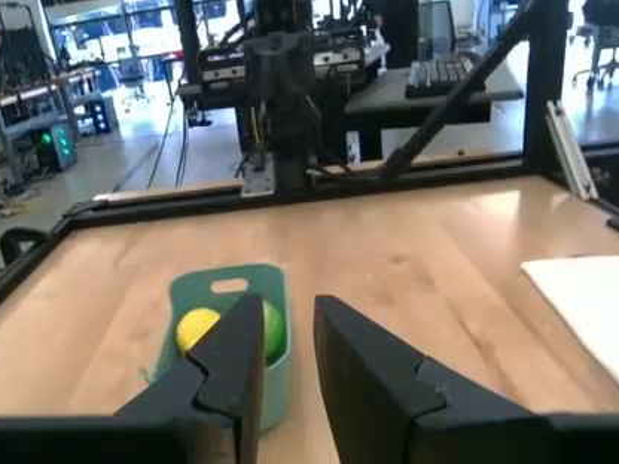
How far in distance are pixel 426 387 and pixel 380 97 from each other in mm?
1118

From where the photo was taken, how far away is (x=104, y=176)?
407.0 cm

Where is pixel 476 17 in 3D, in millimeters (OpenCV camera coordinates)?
(1512, -1971, 4641)

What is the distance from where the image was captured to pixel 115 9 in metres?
4.50

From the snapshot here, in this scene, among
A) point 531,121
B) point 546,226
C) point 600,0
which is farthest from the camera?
point 600,0

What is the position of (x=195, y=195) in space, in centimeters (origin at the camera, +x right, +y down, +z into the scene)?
(-19.1, -6.1, 78.9)

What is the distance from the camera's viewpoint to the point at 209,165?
136.25 inches

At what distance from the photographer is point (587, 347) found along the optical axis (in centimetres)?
38.3

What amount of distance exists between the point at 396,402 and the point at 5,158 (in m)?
5.06

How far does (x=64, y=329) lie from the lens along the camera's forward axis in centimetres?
46.6

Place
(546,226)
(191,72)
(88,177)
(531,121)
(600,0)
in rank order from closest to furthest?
1. (546,226)
2. (531,121)
3. (600,0)
4. (191,72)
5. (88,177)

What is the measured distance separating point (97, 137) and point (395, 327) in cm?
536.8

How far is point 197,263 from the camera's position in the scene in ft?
1.91

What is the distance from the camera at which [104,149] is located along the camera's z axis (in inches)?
193.95

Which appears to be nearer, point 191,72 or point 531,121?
point 531,121

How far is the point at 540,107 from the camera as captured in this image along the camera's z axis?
2.360 ft

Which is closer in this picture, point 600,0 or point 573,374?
point 573,374

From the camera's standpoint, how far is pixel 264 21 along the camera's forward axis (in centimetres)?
53.8

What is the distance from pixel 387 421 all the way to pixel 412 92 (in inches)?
42.21

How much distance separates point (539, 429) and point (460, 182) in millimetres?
743

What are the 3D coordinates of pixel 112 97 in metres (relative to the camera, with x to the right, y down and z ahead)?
(-2.033, -1.390, 4.755)

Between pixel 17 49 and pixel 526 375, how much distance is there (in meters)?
5.00

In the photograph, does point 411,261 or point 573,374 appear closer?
point 573,374
